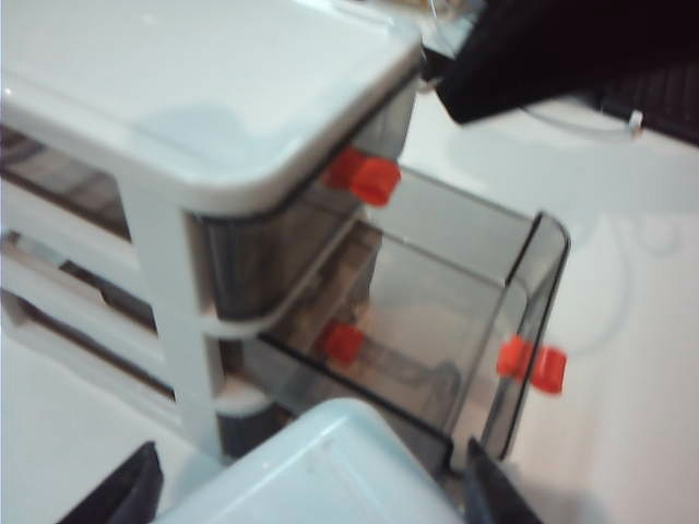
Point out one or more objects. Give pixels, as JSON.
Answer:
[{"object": "earphone case", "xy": [328, 468]}]

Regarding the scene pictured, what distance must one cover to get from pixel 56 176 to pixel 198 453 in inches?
5.30

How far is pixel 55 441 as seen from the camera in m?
0.223

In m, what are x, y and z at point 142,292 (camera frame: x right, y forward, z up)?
(-0.068, 0.157, -0.009)

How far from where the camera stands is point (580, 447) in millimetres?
256

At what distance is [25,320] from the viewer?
0.799ft

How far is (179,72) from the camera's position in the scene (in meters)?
0.147

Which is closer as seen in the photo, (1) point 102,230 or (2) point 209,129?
(2) point 209,129

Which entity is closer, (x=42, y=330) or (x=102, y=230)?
(x=102, y=230)

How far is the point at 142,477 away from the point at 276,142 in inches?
3.30

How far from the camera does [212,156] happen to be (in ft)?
0.402

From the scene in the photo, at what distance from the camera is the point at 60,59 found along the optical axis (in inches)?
5.64

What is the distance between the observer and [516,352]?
197mm

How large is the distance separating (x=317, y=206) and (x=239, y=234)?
46mm

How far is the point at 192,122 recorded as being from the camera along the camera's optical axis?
130 millimetres

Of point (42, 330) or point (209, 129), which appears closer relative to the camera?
point (209, 129)

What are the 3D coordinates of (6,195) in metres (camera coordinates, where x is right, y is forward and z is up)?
(-0.117, 0.165, 0.022)

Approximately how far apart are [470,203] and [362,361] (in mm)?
106
